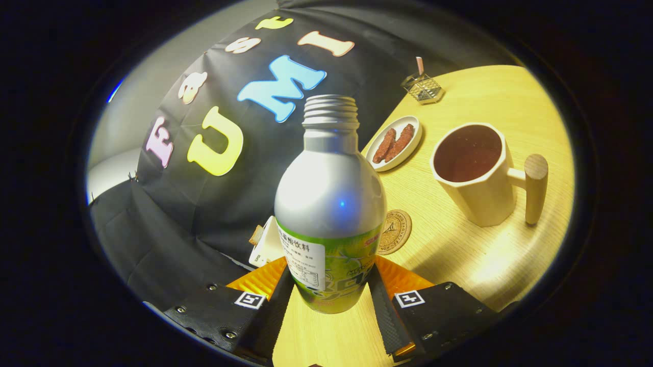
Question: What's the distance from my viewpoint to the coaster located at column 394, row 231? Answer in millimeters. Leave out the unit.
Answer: 254

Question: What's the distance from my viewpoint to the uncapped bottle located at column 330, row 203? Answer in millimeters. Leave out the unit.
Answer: 72

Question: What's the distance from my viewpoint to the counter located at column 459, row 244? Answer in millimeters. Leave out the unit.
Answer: 150

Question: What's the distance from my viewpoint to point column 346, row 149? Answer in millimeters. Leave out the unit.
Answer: 79

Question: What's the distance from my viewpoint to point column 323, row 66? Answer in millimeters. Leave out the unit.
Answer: 558

